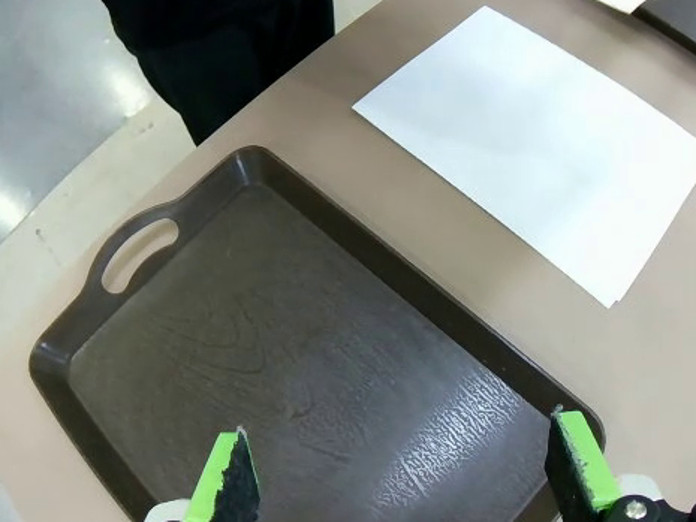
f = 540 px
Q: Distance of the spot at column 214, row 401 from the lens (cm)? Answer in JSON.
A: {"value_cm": 40}
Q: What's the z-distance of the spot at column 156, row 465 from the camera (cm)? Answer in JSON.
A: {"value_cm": 38}
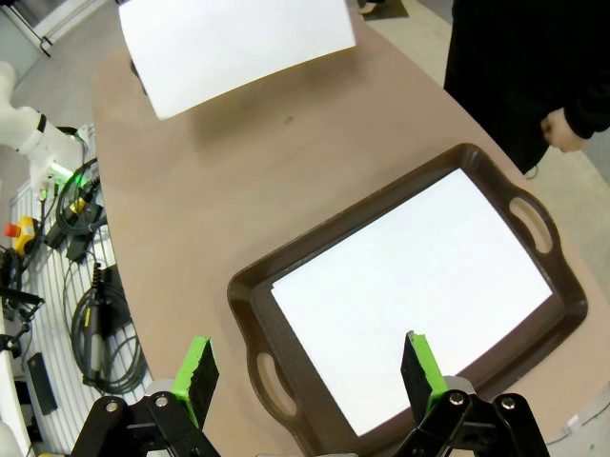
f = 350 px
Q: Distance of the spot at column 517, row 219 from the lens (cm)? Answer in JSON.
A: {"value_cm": 39}
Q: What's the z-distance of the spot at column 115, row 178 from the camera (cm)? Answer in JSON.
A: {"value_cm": 57}
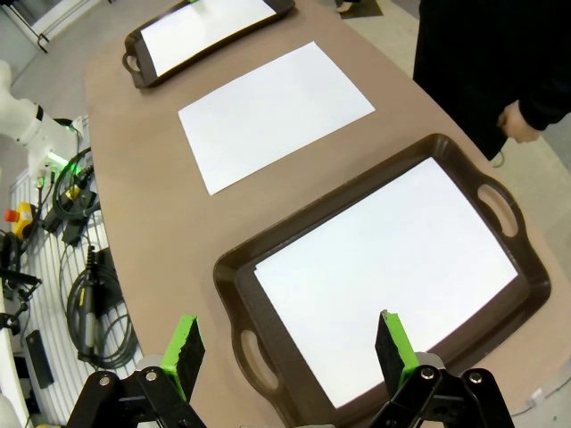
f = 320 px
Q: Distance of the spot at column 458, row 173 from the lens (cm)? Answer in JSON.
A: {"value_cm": 42}
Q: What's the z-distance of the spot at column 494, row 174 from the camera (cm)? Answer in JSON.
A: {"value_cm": 41}
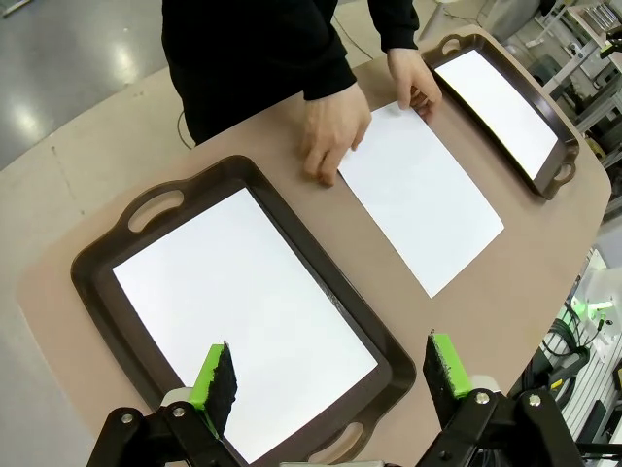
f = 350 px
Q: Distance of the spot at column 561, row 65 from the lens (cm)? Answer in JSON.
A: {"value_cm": 240}
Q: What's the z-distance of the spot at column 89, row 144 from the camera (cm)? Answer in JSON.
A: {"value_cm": 132}
